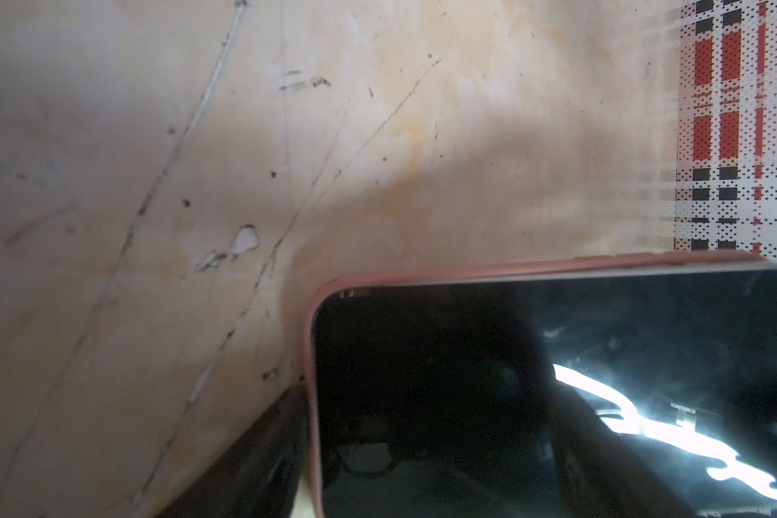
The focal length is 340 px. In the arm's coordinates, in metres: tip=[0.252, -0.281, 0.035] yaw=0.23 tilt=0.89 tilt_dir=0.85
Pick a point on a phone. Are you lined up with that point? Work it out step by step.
Phone: at (537, 388)
Spot straight below the gripper: (414, 405)
Gap right in the image ≈ 0.028 m
Gap up in the image ≈ 0.003 m
Image right, in the arm's axes = (cos(yaw), sin(yaw)) = (cos(0.23), sin(0.23)) = (0.974, 0.228)
Image up, in the arm's axes = (-sin(yaw), cos(yaw)) = (-0.228, 0.974)
Move = gap right · image right + gap up · image up = 0.028 · (0.974, 0.228) + 0.003 · (-0.228, 0.974) = (0.027, 0.009) m
Target = tip + move = (0.252, -0.281) + (0.027, 0.009) = (0.279, -0.272) m
Length of the move = √(0.027² + 0.009²) = 0.028 m
Lined up (within 0.02 m)? 0.028 ≥ 0.02, so no
